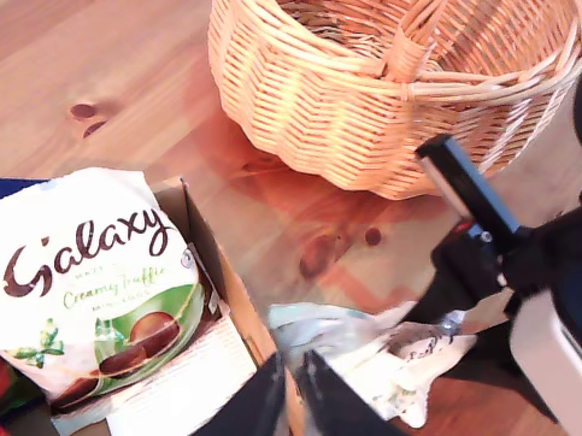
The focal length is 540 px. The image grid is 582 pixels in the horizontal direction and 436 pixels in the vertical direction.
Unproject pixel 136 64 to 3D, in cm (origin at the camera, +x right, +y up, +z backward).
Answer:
(-11.4, 11.4, -41.0)

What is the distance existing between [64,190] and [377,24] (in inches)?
11.53

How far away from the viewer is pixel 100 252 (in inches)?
9.51

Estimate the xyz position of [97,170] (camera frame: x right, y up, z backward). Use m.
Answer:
(-0.093, 0.023, -0.260)

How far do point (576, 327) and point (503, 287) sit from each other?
0.081 meters

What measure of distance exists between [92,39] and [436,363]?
1.107ft

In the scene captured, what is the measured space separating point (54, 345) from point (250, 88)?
168 millimetres

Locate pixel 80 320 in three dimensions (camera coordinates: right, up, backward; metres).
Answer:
(-0.097, -0.047, -0.246)

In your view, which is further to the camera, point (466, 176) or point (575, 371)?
point (466, 176)

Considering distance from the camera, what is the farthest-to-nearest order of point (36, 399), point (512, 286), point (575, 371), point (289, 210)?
point (289, 210)
point (36, 399)
point (512, 286)
point (575, 371)

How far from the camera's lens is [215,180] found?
370 mm

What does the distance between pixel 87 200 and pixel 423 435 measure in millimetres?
219

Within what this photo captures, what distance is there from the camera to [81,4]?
43.2 centimetres

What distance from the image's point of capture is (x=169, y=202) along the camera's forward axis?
30.0 cm

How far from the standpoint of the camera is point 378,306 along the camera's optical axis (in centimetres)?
33.8

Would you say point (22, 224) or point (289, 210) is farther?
point (289, 210)

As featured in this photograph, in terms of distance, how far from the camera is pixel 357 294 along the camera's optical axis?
34.1cm

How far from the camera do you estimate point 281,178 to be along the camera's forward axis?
14.78 inches

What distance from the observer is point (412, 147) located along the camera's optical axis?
30.7cm

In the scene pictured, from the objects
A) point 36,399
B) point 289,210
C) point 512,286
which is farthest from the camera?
point 289,210

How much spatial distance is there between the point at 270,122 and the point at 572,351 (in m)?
0.216

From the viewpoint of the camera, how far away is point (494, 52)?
38.6cm
